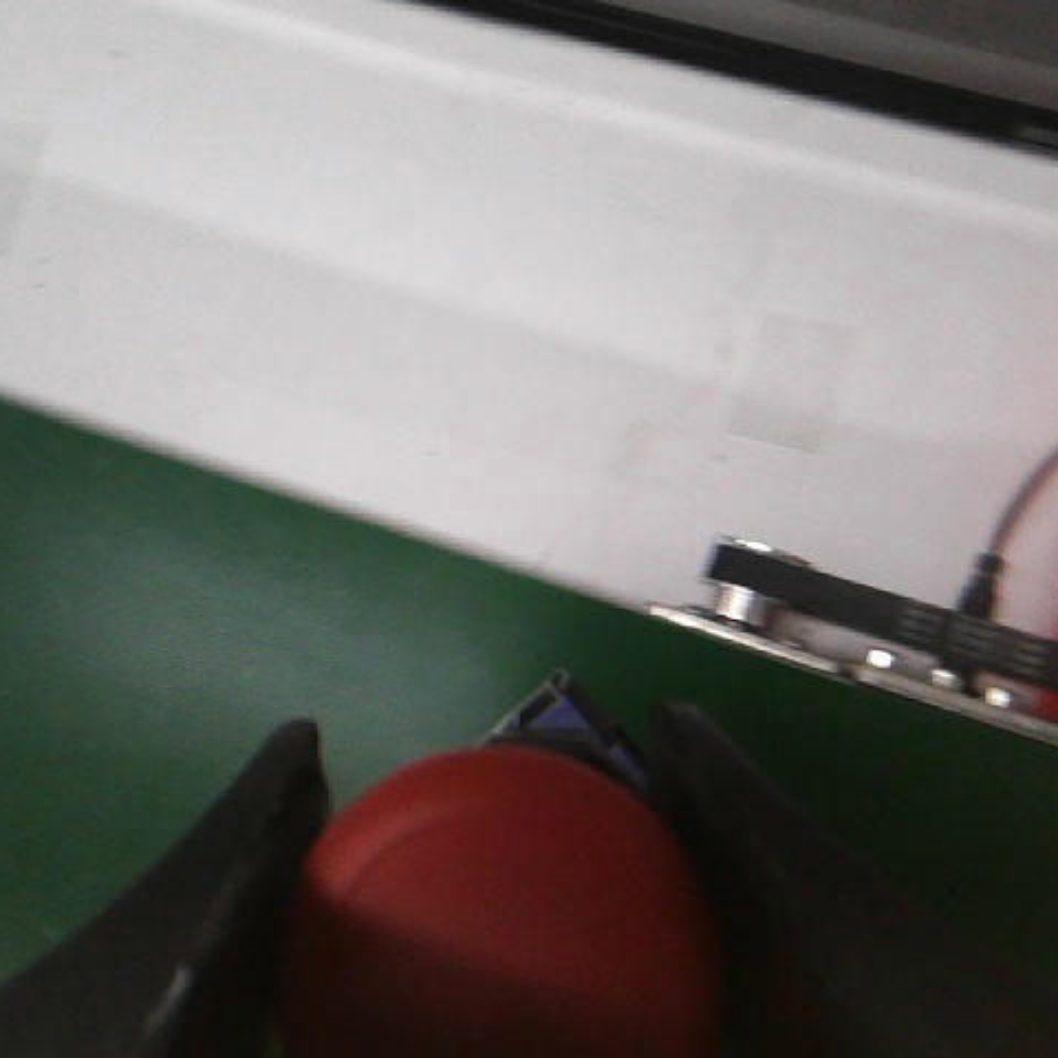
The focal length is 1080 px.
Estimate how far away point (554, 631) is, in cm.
26.1
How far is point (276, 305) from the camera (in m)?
0.355
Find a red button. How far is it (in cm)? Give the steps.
Pixel: (510, 904)
Opposite edges: (298, 902), (704, 902)
Size in pixels = 704 − 298 = 406 px
Real size ≈ 3.3 cm
Distance = focal length × real size / size in pixels = 1080 × 3.3 / 406 = 8.8 cm
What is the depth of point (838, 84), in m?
0.345
